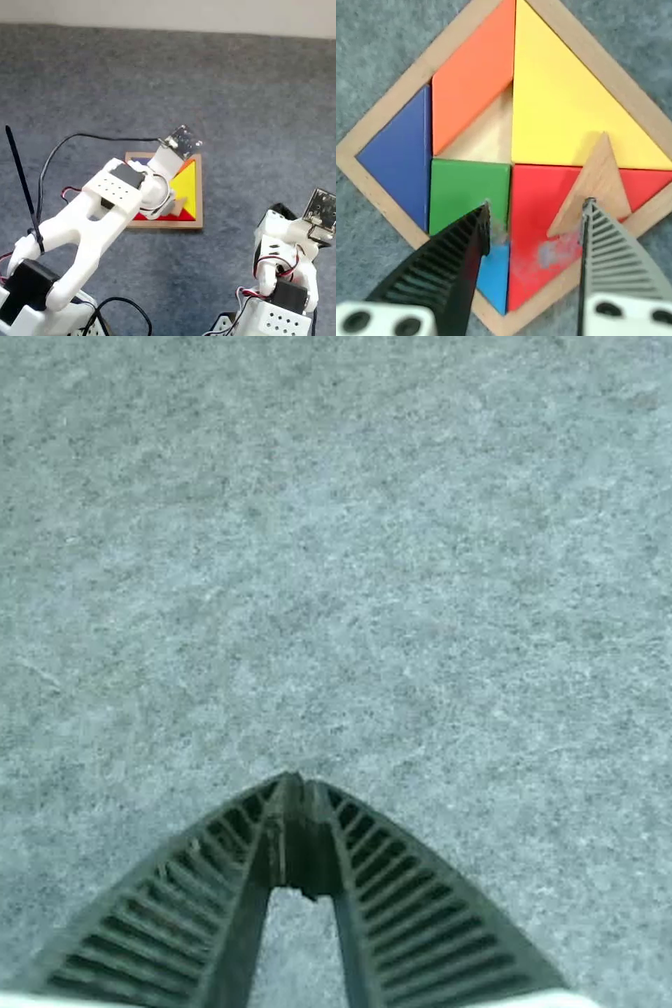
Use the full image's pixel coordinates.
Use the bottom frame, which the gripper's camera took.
Between the grey worktop at (456, 519) and point (504, 966), how far is it in centimeters?
Answer: 15.1 cm
What distance separates point (504, 966) from the camera in centimeters?
Answer: 8.4 cm
What's the z-distance of the grey worktop at (456, 519) from the camera in centimeters?
Answer: 21.1 cm
What's the distance between point (362, 467) and point (456, 420) in centimeters?
Answer: 3.5 cm
Depth to point (290, 344), please. (in centimeters)
Answer: 25.6 cm
Looking at this photo, is point (110, 729) farther from the camera than point (362, 467)?
Answer: no
